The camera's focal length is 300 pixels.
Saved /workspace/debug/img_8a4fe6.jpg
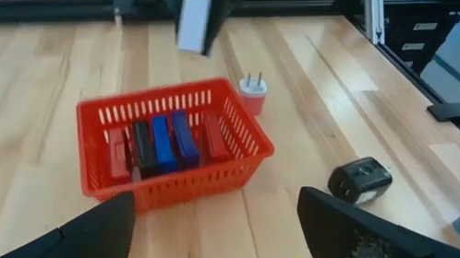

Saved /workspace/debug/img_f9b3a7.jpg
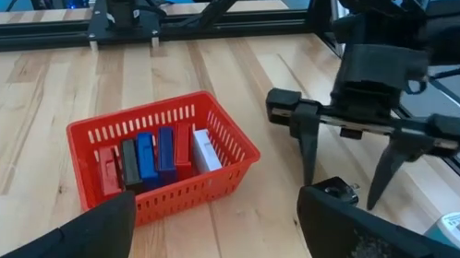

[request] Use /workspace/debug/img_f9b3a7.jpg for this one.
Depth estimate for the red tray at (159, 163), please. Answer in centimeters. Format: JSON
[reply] {"answer_cm": 28.2}
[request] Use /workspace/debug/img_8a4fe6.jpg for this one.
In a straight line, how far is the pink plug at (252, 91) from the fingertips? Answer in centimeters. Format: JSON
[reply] {"answer_cm": 25.4}
